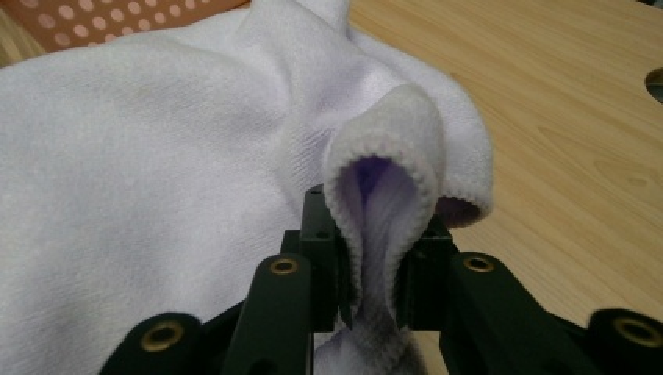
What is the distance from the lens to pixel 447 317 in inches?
2.94

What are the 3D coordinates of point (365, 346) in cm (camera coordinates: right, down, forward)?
(0.9, 4.1, 8.8)

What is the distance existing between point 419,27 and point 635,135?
7.07 inches

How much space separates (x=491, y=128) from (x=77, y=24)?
0.324 meters

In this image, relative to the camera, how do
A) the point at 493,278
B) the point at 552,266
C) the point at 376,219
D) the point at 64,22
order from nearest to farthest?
1. the point at 493,278
2. the point at 376,219
3. the point at 552,266
4. the point at 64,22

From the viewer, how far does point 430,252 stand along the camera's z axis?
76mm

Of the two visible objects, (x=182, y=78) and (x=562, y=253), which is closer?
(x=182, y=78)

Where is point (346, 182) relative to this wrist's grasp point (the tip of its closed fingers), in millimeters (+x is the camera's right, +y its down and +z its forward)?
(-5, -10, -34)

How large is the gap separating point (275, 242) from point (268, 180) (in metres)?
0.029

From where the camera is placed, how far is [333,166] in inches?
2.89

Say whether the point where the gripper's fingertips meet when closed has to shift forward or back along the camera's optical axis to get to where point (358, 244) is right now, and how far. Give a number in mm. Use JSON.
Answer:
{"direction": "back", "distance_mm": 30}

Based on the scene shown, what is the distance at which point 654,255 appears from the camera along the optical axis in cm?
17.9

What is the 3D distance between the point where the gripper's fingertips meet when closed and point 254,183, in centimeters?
4.6

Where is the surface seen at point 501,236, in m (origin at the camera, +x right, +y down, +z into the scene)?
(0.097, 0.027, 0.191)

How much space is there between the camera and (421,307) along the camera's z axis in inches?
3.06

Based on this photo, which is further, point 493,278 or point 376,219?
point 376,219

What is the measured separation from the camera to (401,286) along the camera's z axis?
8.4 centimetres

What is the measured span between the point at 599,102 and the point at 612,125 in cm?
2.2

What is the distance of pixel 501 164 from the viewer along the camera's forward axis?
0.216 meters

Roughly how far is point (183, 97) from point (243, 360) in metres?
0.110

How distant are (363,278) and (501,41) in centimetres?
27.6

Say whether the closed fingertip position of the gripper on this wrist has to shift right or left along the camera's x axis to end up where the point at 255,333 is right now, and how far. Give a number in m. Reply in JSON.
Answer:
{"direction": "left", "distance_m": 0.020}

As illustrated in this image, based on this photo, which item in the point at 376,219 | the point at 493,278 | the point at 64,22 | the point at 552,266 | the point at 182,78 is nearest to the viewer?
the point at 493,278

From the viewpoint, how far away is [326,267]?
0.077 metres

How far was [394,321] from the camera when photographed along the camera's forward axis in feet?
0.283

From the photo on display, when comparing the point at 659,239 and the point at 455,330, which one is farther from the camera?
the point at 659,239

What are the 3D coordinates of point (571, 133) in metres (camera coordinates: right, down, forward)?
(0.161, -0.037, 0.225)
